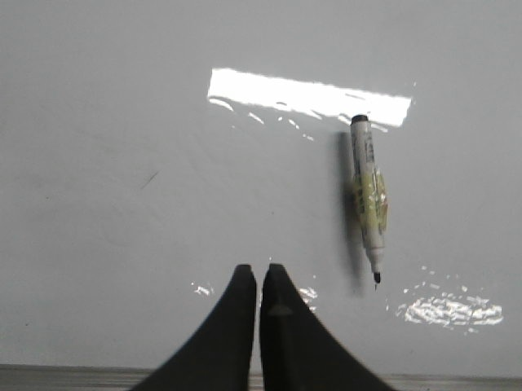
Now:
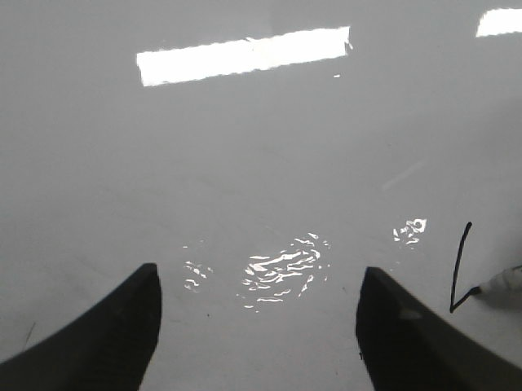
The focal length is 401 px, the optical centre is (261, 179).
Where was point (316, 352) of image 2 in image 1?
[341, 271]
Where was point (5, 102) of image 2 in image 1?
[180, 22]
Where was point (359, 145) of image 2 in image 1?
[415, 135]
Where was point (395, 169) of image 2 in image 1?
[438, 162]
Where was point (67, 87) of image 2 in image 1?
[222, 26]
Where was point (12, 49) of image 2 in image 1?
out of view
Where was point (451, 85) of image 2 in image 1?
[499, 117]
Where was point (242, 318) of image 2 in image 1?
[294, 225]
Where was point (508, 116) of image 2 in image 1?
out of view
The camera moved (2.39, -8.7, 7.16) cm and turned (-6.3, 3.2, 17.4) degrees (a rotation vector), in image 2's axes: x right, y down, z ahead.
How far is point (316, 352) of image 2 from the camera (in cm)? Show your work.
In image 1: (341, 271)
Lens distortion: small
With the camera's turn undone = (341, 271) rotated by (6.3, -3.2, -17.4) degrees = (334, 202)
Parallax in y = 202 − 352 = -150 px
Pixels from centre = 202 − 179 = 23 px
Depth = (focal length × move down − pixels from centre × move ahead) ÷ parallax = (401 × (-8.7) − 23 × 7.16) ÷ (-150) = (-3488.7 − 164.68) ÷ (-150) = -3653.38 ÷ (-150) = 24.4 cm
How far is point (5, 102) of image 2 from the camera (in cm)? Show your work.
In image 1: (180, 22)
Lens distortion: small
With the camera's turn undone = (180, 22) rotated by (6.3, -3.2, -17.4) degrees = (99, 4)
Parallax in y = 4 − 102 = -98 px
Pixels from centre = 4 − 179 = -175 px
Depth = (focal length × move down − pixels from centre × move ahead) ÷ parallax = (401 × (-8.7) − (-175) × 7.16) ÷ (-98) = (-3488.7 − (-1253)) ÷ (-98) = -2235.7 ÷ (-98) = 22.8 cm
